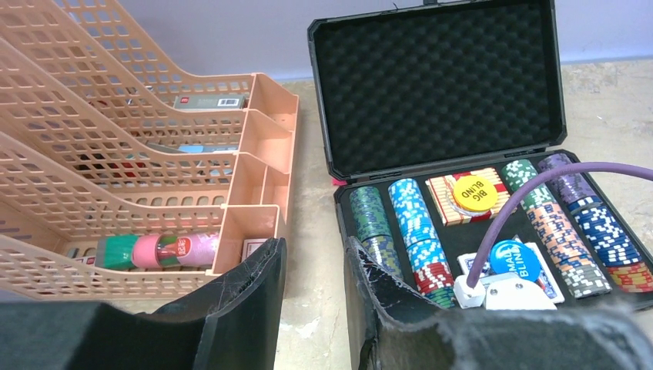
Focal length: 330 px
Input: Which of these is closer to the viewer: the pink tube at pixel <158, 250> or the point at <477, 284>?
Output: point at <477, 284>
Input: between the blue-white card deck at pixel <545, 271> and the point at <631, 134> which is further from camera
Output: point at <631, 134>
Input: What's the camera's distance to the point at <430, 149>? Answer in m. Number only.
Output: 0.458
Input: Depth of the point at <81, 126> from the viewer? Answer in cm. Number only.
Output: 38.6
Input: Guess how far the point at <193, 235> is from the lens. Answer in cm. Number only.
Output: 41.1
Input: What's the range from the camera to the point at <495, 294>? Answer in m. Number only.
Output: 0.244
